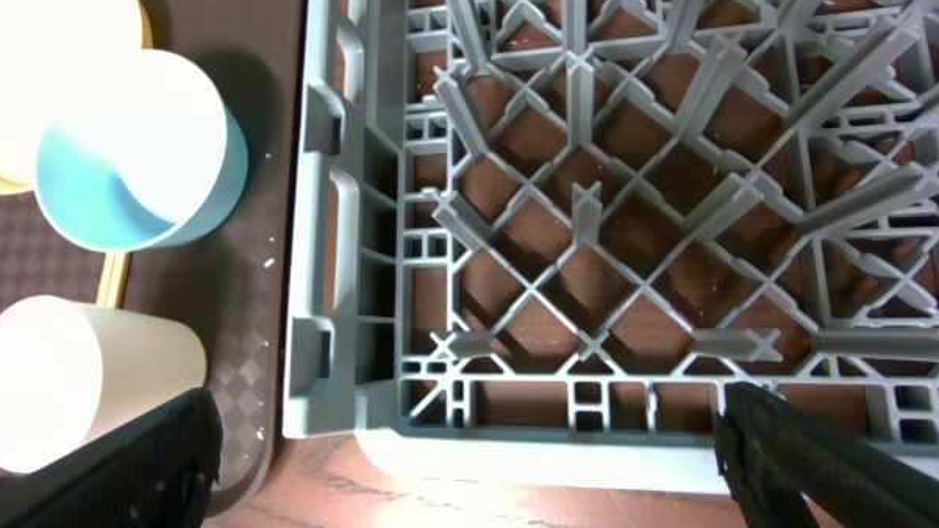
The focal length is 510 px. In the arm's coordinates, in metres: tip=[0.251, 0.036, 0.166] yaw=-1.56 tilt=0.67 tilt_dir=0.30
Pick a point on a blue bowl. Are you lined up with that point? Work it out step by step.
Blue bowl: pixel (130, 144)
Spot straight below the gripper: (534, 383)
Error right in the image ≈ -0.254 m
Error up in the image ≈ 0.143 m
Image right, in the arm's axes = (cos(yaw), sin(yaw)) = (cos(-1.56), sin(-1.56)) = (0.011, -1.000)
Image up, in the arm's axes = (-sin(yaw), cos(yaw)) = (1.000, 0.011)
Move = error right × image right + error up × image up = -0.254 × (0.011, -1.000) + 0.143 × (1.000, 0.011) = (0.140, 0.256) m
Goal = tip + move = (0.251, 0.036) + (0.140, 0.256) = (0.391, 0.292) m
Length of the move = √(0.140² + 0.256²) = 0.292 m
Lined up (within 0.02 m)? 0.292 ≥ 0.02, so no
